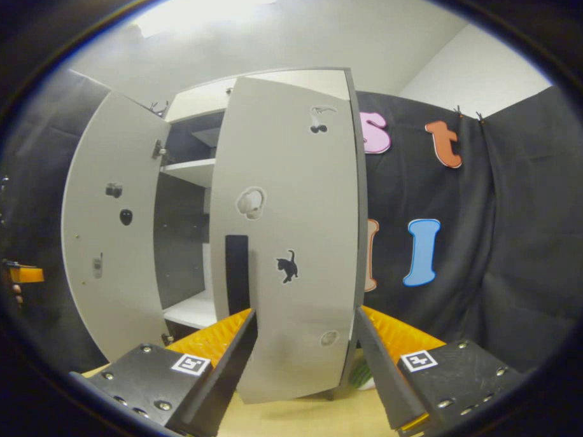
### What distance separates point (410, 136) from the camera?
roughly 72.4 cm

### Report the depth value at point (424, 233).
roughly 70.9 cm

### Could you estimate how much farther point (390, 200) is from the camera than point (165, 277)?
roughly 24.7 cm

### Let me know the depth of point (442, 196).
roughly 70.0 cm

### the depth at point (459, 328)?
roughly 65.7 cm

